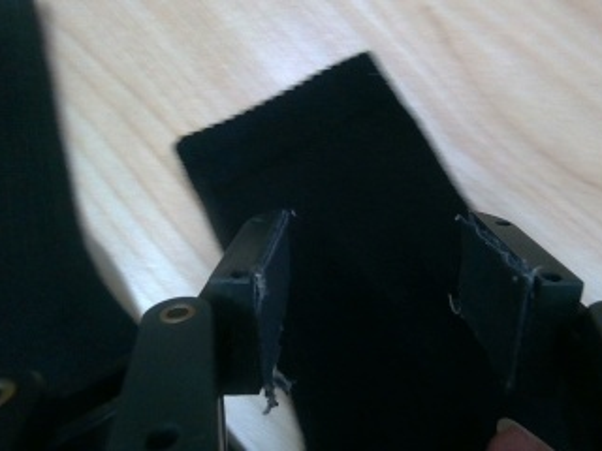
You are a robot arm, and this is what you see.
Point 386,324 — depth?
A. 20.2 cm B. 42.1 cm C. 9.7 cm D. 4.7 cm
C
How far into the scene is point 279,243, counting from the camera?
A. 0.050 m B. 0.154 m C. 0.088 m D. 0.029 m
C
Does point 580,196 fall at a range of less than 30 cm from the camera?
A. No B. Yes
B
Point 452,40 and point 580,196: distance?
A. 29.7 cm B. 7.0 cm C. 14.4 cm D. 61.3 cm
B
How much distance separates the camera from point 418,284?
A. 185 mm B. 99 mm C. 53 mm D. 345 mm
B
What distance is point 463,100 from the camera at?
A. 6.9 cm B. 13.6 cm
B
